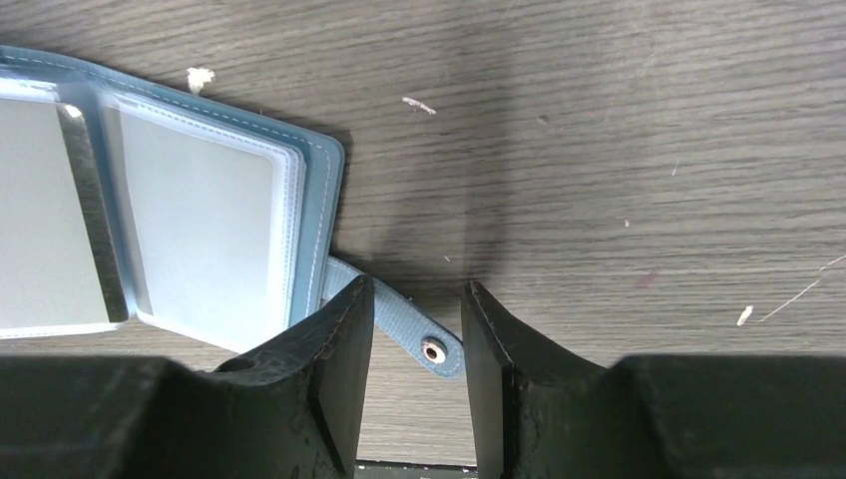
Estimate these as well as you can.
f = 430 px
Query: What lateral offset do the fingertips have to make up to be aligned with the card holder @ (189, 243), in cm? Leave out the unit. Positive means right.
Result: -7.7
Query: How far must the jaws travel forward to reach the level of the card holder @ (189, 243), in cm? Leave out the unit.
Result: 1.0
